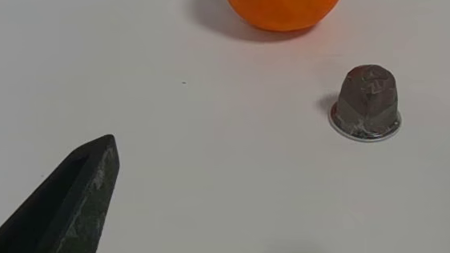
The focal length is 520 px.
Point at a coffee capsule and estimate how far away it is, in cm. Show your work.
Position in the image: (366, 102)
Edge pixels: (358, 66), (368, 141)
Size in the image = sqrt((368 - 358)^2 + (141 - 66)^2) = 76 px
Physical size ≈ 4.2 cm
Distance = focal length * physical size / size in the image = 520 * 4.2 / 76 = 28.7 cm
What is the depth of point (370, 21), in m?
0.373
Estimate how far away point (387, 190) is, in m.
0.264
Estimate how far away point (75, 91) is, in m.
0.324
